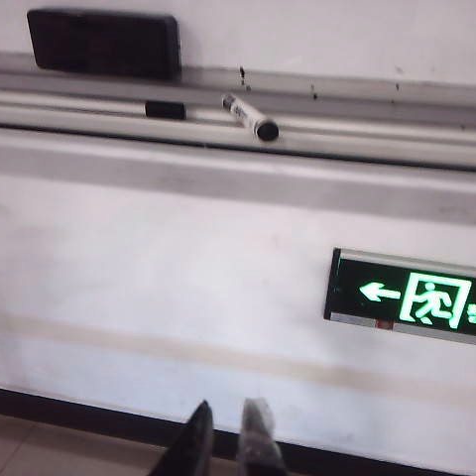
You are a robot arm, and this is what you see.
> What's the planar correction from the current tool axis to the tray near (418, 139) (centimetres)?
Move the gripper 12.8 cm to the right and 4.3 cm down.
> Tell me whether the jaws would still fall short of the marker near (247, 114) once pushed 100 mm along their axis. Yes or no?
yes
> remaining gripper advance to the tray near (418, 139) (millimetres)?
About 296 mm.
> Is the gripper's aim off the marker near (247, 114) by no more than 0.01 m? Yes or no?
no
